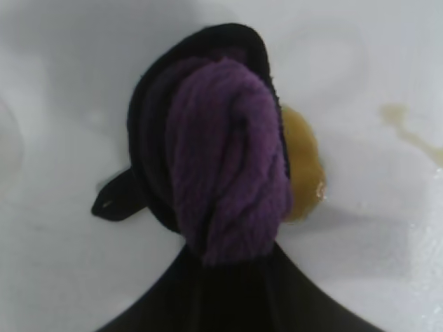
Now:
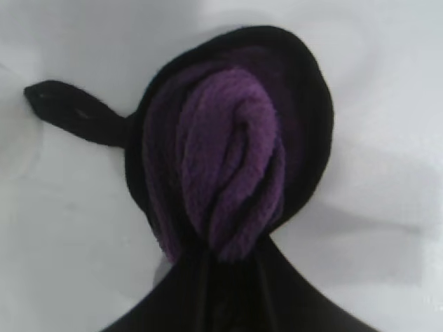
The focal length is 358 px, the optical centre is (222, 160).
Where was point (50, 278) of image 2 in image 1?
out of view
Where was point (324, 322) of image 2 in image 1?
on the gripper
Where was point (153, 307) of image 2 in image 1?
on the gripper
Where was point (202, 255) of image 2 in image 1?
on the gripper
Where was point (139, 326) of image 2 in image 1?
on the gripper
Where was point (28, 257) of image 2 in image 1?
out of view
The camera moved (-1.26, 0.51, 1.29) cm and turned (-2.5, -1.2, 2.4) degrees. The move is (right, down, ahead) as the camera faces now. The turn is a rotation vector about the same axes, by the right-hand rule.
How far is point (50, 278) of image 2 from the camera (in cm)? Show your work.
Match in image 1: out of view, so can't triangulate
Estimated depth: about 16.9 cm
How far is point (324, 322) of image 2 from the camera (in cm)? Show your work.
Match in image 1: it moves with the camera, so can't triangulate
Estimated depth: about 6.6 cm
